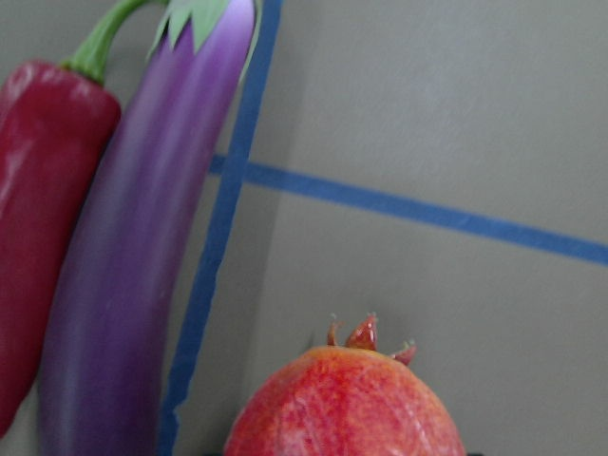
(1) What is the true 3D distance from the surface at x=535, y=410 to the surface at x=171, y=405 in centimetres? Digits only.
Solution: 16.0
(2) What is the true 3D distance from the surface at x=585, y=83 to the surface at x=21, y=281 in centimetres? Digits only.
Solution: 27.4
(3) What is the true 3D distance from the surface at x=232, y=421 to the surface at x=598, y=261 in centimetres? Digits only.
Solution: 18.6
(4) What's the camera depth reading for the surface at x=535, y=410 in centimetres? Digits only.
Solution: 19.6
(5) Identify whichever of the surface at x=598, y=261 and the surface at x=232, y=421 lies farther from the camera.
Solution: surface at x=598, y=261
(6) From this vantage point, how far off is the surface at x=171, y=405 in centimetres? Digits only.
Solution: 18.2
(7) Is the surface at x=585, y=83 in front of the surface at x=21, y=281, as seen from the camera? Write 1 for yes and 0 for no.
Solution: 0
